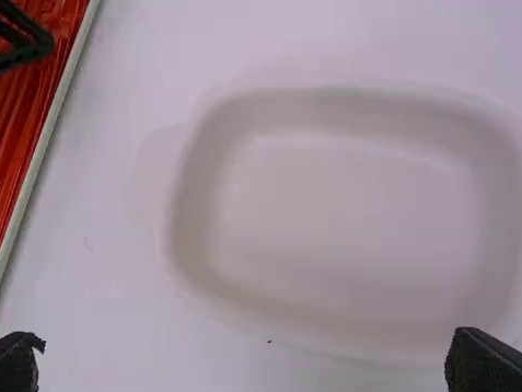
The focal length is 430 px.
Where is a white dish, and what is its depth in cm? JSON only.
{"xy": [354, 222], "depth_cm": 25.7}
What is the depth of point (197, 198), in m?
0.265
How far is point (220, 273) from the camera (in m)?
0.263
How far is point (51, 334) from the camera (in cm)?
28.2
